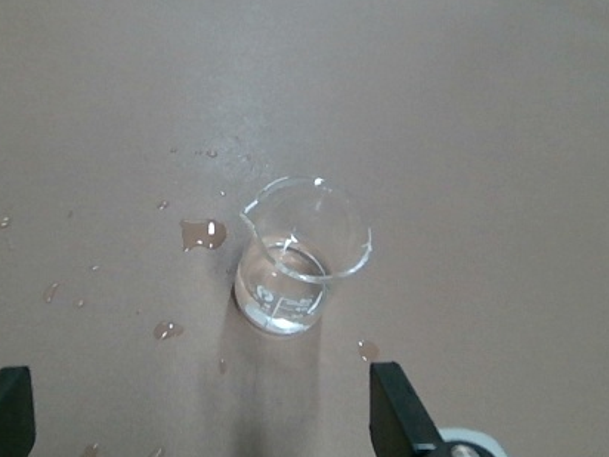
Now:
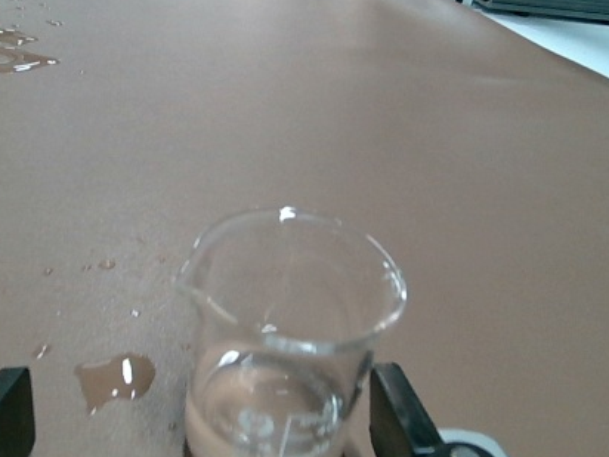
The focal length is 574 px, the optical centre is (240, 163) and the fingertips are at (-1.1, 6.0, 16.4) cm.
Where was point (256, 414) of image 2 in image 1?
[265, 290]
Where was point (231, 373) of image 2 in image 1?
[264, 260]
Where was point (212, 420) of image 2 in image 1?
[246, 281]
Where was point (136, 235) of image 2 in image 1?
[235, 134]
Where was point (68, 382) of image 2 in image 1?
[175, 228]
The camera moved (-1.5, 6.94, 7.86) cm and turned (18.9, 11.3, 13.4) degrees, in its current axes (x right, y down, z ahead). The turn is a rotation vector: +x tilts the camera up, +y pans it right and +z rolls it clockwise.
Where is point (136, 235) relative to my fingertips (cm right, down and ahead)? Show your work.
Match in image 1: (235, 134)
Lens distortion: small
Corrected for the turn = (235, 134) rotated by (-18.9, -11.3, -13.4) degrees = (134, 344)
Parallax in y = 344 − 235 = 109 px
Pixels from centre = 344 − 163 = 181 px
Depth = (focal length × move down − pixels from centre × move ahead) ÷ parallax = (574 × 6.94 − 181 × 7.86) ÷ 109 = (3983.56 − 1422.66) ÷ 109 = 2560.9 ÷ 109 = 23.5 cm
Right of the camera = (x − centre x) × depth ÷ focal length = (136 − 240) × 23.5 ÷ 574 = -4.3 cm
Down from the camera = (y − centre y) × depth ÷ focal length = (235 − 163) × 23.5 ÷ 574 = 2.9 cm
Offset = (right, down, depth) − fingertips = (-4.3, 2.9, 23.5) − (-1.1, 6.0, 16.4) = (-3.2, -3.1, 7.1) cm
Between the fingers? no
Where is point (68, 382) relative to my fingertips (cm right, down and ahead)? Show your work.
Match in image 1: (175, 228)
Lens distortion: small
Corrected for the turn = (175, 228) rotated by (-18.9, -11.3, -13.4) degrees = (87, 472)
Parallax in y = 472 − 382 = 90 px
Pixels from centre = 472 − 163 = 309 px
Depth = (focal length × move down − pixels from centre × move ahead) ÷ parallax = (574 × 6.94 − 309 × 7.86) ÷ 90 = (3983.56 − 2428.74) ÷ 90 = 1554.82 ÷ 90 = 17.3 cm
Right of the camera = (x − centre x) × depth ÷ focal length = (68 − 240) × 17.3 ÷ 574 = -5.2 cm
Down from the camera = (y − centre y) × depth ÷ focal length = (382 − 163) × 17.3 ÷ 574 = 6.6 cm
Offset = (right, down, depth) − fingertips = (-5.2, 6.6, 17.3) − (-1.1, 6.0, 16.4) = (-4.1, 0.6, 0.9) cm
Between the fingers? maybe
